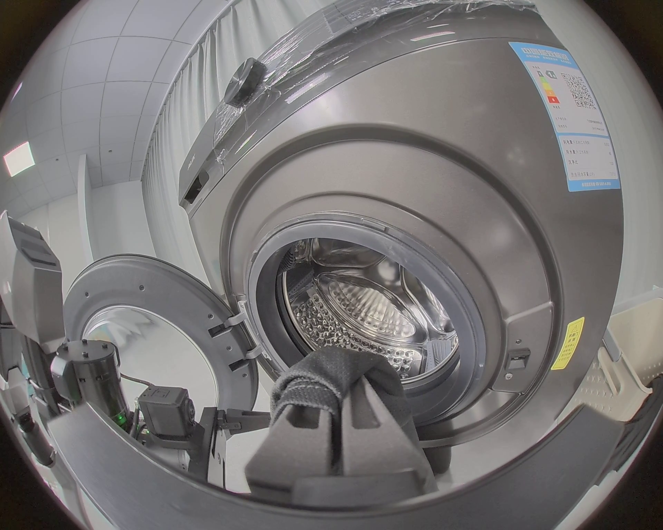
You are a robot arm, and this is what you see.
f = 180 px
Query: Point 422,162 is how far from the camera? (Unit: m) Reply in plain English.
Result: Point 422,162 lies at roughly 0.104 m from the camera.
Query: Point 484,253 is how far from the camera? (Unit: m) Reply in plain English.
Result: Point 484,253 lies at roughly 0.104 m from the camera.
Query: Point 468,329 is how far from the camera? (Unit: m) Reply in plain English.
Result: Point 468,329 lies at roughly 0.119 m from the camera.
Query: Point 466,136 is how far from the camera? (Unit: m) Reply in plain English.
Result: Point 466,136 lies at roughly 0.079 m from the camera.
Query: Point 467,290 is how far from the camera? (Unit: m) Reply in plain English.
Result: Point 467,290 lies at roughly 0.115 m from the camera.
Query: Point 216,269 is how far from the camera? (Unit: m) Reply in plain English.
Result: Point 216,269 lies at roughly 0.303 m from the camera.
